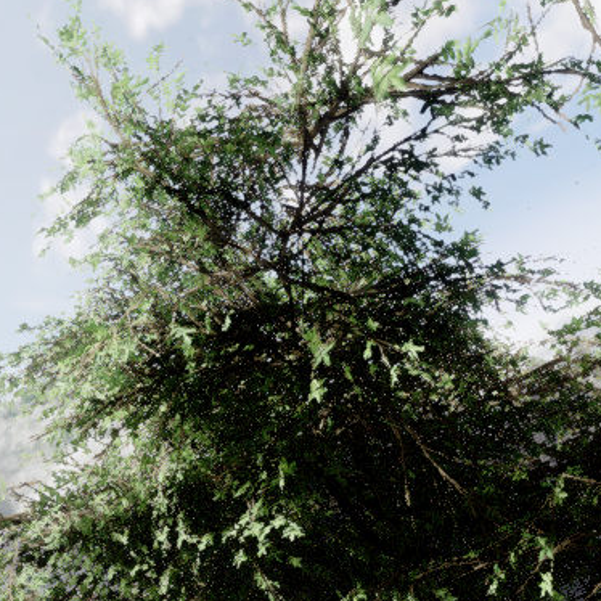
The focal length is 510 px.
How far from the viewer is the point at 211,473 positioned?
412 cm

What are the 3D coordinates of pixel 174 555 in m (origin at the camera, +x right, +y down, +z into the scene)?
(-0.98, 1.93, 3.85)

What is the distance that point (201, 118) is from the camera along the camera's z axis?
2221mm

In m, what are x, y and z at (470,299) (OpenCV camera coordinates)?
(0.95, -0.01, 3.00)

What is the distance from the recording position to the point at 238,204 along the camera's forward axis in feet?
8.22

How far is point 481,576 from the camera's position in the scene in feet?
12.2

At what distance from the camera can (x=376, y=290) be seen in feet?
10.5

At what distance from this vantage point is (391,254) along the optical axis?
9.77 ft

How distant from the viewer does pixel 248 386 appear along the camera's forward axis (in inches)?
116

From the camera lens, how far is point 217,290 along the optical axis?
2763 millimetres

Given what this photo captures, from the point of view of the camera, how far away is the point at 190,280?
2.57 metres
